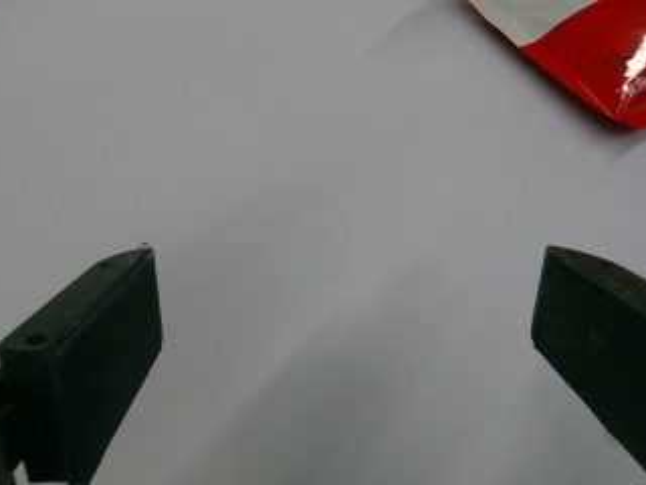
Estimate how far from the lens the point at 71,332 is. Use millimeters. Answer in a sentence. Along the camera's viewing axis, the point at 71,332 is 64 mm out.
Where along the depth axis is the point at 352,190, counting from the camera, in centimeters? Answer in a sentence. In this image, the depth of the point at 352,190 is roughly 18.4 cm.
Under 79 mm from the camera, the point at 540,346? No
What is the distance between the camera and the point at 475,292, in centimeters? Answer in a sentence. The distance between the lens and the point at 475,292 is 15.4 cm.
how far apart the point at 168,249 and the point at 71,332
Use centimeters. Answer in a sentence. Taking depth into account, the point at 168,249 and the point at 71,332 are 11.5 cm apart.
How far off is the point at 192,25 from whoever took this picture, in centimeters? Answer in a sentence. The depth of the point at 192,25 is 27.0 cm.
